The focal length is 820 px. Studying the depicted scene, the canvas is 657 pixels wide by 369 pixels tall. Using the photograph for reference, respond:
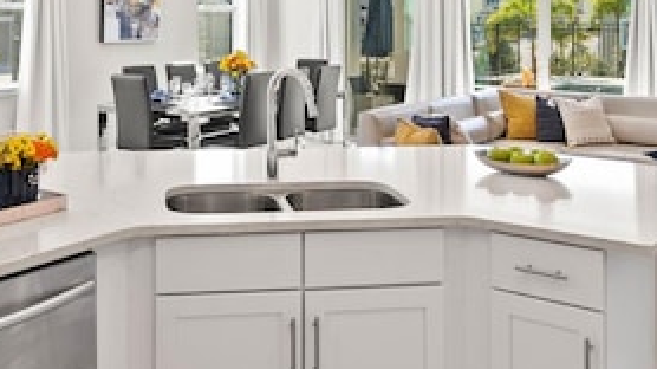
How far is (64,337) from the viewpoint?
73.4 inches

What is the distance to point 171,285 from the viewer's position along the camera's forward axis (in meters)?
2.09

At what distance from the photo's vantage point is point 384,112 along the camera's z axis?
5.84 m

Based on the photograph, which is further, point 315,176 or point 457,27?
point 457,27

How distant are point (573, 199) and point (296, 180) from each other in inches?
32.2

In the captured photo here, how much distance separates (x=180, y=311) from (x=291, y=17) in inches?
283

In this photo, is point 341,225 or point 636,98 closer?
point 341,225

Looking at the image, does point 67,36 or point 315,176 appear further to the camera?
point 67,36

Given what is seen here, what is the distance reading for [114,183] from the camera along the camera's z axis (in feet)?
8.23

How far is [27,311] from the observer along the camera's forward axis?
1.75m

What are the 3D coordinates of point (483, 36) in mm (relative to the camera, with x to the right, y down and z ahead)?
(1478, -1437, 8001)

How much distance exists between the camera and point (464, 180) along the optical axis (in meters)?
2.65

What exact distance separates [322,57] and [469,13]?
1619 mm

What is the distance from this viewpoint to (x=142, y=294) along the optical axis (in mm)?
2092

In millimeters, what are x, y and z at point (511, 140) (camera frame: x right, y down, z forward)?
(1448, -363, 6735)

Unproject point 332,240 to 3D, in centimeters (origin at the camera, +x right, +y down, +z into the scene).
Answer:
(0, 14, 214)

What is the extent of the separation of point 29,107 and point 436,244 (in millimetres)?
5083

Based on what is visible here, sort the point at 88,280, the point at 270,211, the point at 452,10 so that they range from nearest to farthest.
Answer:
the point at 88,280, the point at 270,211, the point at 452,10

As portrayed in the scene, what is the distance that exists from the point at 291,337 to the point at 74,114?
5.45 metres

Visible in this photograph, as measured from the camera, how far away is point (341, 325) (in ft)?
7.12

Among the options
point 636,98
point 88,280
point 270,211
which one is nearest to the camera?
point 88,280

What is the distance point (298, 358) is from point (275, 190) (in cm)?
59

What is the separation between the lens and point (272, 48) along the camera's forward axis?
29.8ft
